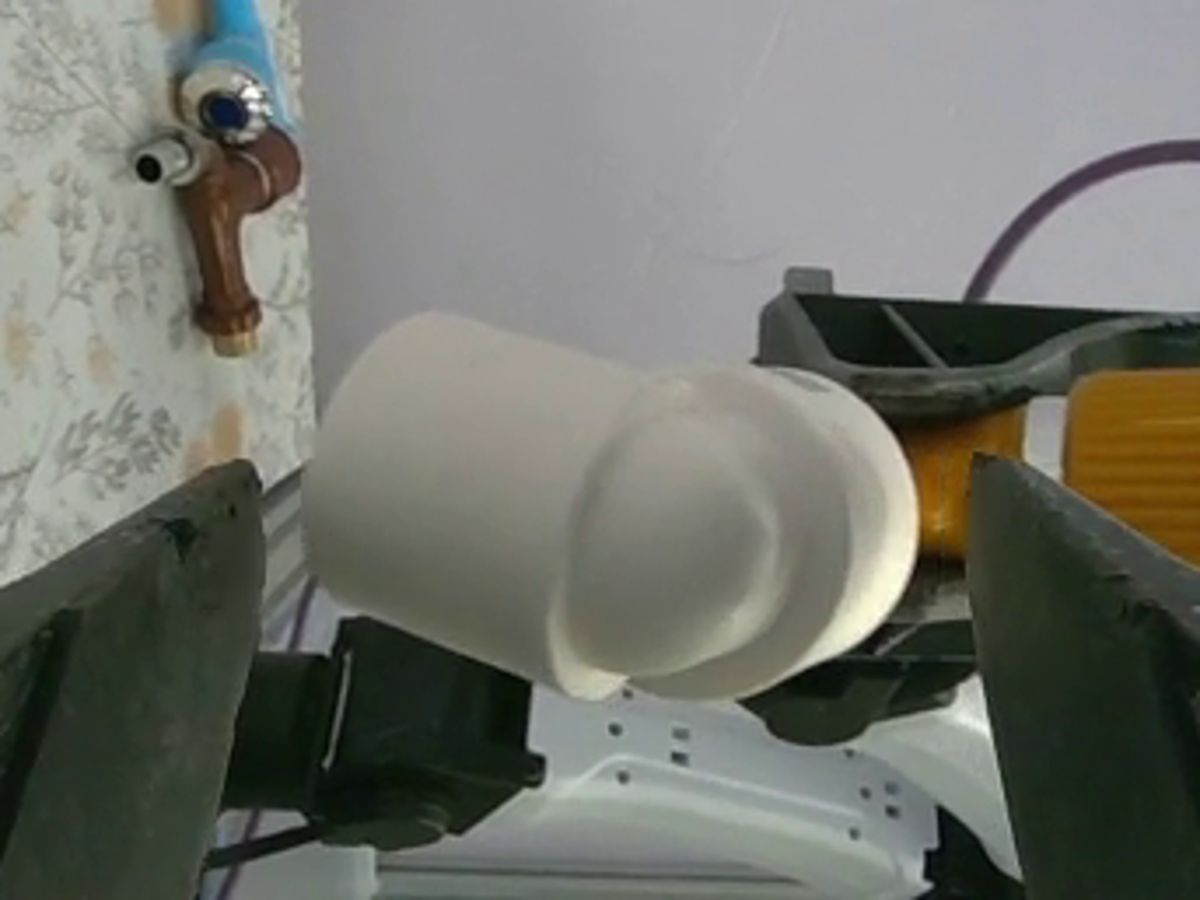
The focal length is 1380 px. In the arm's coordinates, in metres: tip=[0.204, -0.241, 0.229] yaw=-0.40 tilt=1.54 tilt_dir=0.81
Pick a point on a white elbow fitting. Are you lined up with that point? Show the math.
White elbow fitting: at (627, 513)
Going straight down, the gripper lands at: (611, 503)
Gap right in the picture: about -0.017 m
Gap up in the picture: about -0.005 m
Picture right, in the arm's axes = (cos(yaw), sin(yaw)) = (cos(-0.40), sin(-0.40)) = (0.921, -0.389)
Picture up, in the arm's axes = (-sin(yaw), cos(yaw)) = (0.389, 0.921)
Move = gap right * picture right + gap up * picture up = -0.017 * (0.921, -0.389) + (-0.005) * (0.389, 0.921) = (-0.018, 0.002) m
Target = tip + move = (0.204, -0.241) + (-0.018, 0.002) = (0.186, -0.239) m
Length of the move = sqrt((-0.018)^2 + 0.002^2) = 0.018 m
Lined up (within 0.02 m)? 0.018 < 0.02, so yes
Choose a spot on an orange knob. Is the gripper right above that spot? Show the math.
Orange knob: at (1152, 471)
Going straight down, the gripper lands at: (611, 503)
Gap right in the picture: about 0.053 m
Gap up in the picture: about 0.014 m
Picture right, in the arm's axes = (cos(yaw), sin(yaw)) = (cos(-0.40), sin(-0.40)) = (0.921, -0.389)
Picture up, in the arm's axes = (-sin(yaw), cos(yaw)) = (0.389, 0.921)
Move = gap right * picture right + gap up * picture up = 0.053 * (0.921, -0.389) + 0.014 * (0.389, 0.921) = (0.054, -0.008) m
Target = tip + move = (0.204, -0.241) + (0.054, -0.008) = (0.258, -0.249) m
Length of the move = sqrt(0.054^2 + (-0.008)^2) = 0.055 m
Lined up (within 0.02 m)? 0.055 >= 0.02, so no
